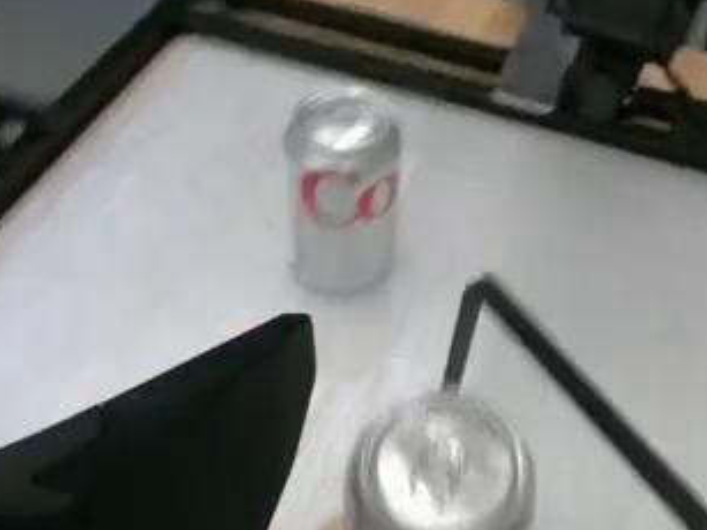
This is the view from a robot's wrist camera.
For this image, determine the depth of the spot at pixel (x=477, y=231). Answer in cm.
Somewhere near 52.0 cm.
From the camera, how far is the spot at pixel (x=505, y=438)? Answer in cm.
Roughly 25.1 cm.
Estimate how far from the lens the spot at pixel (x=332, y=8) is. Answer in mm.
I'd say 656 mm.
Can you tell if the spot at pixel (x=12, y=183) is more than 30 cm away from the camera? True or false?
true
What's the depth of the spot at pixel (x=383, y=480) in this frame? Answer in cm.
Estimated at 24.4 cm.
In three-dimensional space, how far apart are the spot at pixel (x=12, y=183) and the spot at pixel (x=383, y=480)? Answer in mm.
Looks like 385 mm.
